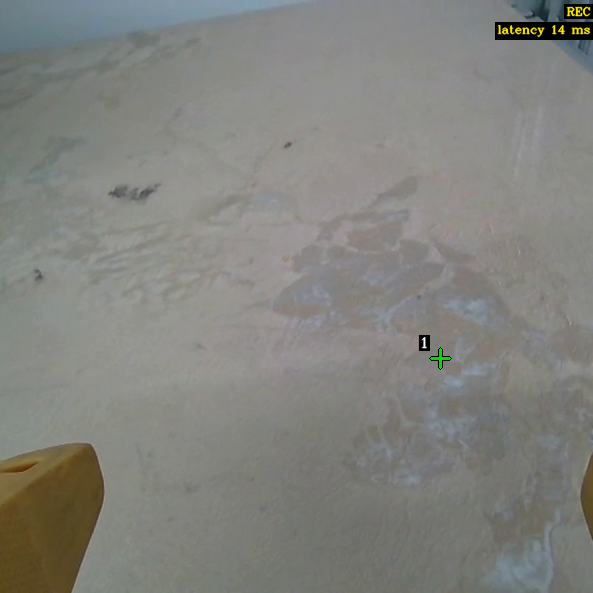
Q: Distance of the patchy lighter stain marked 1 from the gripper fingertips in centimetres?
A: 11.4
